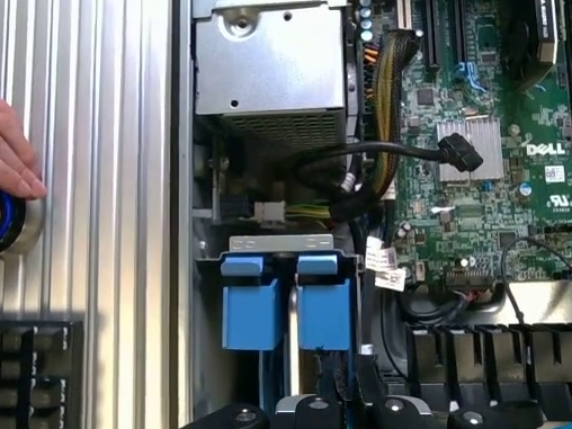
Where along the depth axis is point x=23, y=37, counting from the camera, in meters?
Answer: Its depth is about 0.398 meters.
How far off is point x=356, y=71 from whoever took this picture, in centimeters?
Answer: Maybe 33.9 centimeters.
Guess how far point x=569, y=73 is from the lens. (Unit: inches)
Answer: Roughly 12.0 inches from the viewpoint.
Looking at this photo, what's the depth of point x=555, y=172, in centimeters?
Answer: I'd say 30.4 centimeters.
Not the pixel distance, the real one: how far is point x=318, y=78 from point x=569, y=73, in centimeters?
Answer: Close to 23.3 centimeters.
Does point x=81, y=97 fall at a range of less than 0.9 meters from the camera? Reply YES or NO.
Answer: YES
